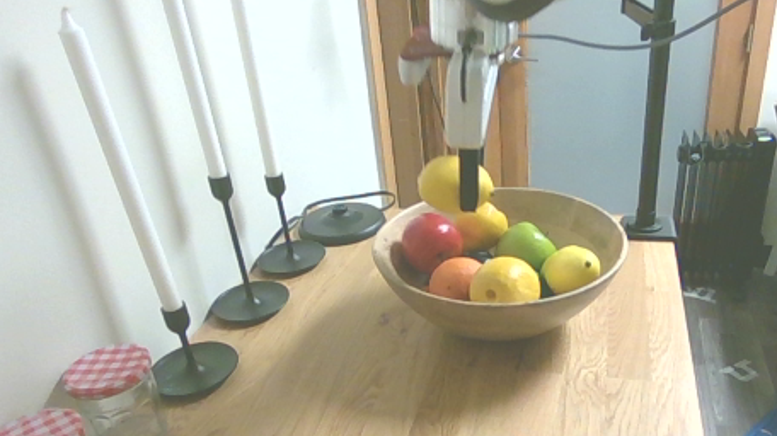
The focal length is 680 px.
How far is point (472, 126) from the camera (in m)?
0.63
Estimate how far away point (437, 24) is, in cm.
65.2
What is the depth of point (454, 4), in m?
0.63
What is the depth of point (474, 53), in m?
0.65
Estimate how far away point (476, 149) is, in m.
0.70
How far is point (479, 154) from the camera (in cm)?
70.4
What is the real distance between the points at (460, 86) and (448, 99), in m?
0.02
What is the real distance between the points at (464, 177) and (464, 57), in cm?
15.6
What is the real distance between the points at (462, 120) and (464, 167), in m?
0.10
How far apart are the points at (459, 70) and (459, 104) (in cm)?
3.0
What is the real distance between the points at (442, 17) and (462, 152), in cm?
13.4
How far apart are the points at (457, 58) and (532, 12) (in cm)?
13.1
